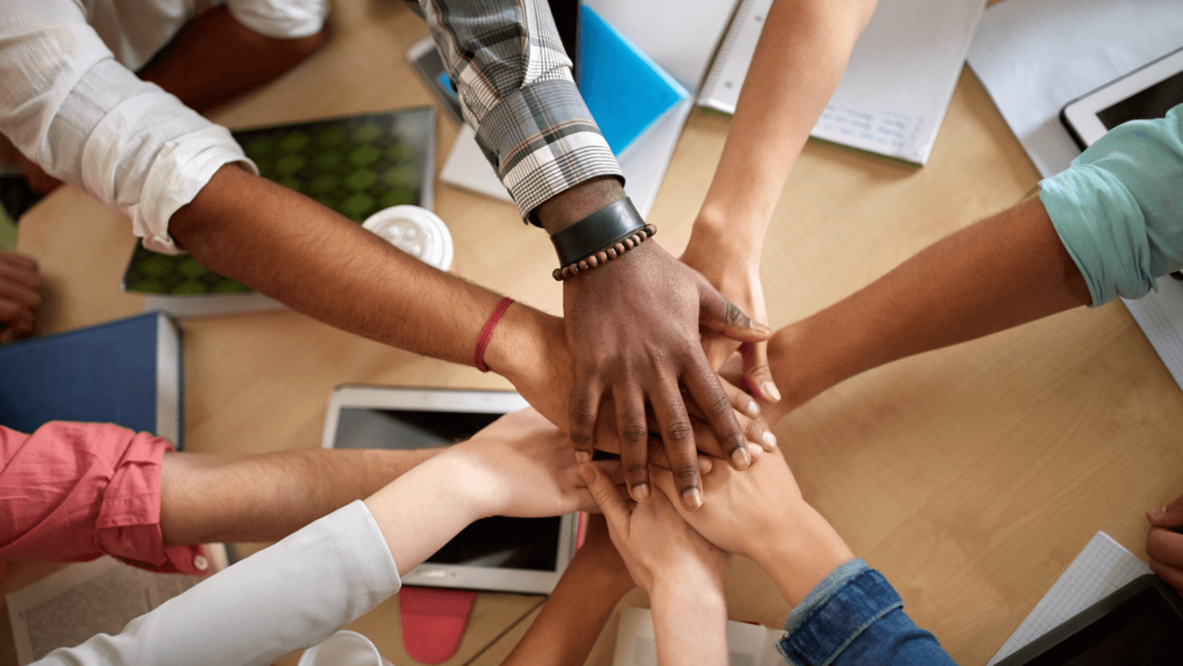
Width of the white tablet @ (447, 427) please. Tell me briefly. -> Probably around 7.1 inches.
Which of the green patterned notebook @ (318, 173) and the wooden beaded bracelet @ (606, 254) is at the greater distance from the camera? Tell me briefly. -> I'd go with the green patterned notebook.
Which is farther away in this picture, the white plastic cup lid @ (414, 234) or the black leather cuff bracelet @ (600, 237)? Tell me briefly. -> The white plastic cup lid is the farther one.
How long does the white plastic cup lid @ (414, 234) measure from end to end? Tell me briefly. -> around 2.9 inches
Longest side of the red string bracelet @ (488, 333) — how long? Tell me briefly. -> Roughly 2.5 inches at its longest.
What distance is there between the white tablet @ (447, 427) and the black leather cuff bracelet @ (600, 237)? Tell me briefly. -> 8.4 inches
